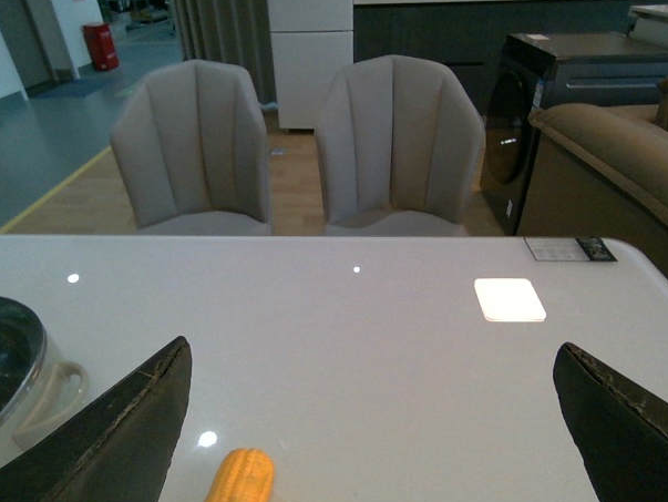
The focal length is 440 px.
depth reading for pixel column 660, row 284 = 69.2 cm
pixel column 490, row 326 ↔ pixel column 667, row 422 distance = 57.0 cm
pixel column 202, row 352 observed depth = 57.8 cm
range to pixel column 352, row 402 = 50.4 cm
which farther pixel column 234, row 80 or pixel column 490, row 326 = Pixel column 234, row 80
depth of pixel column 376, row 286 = 69.7 cm
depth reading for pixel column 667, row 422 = 7.2 cm
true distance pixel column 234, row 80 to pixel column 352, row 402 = 95.8 cm
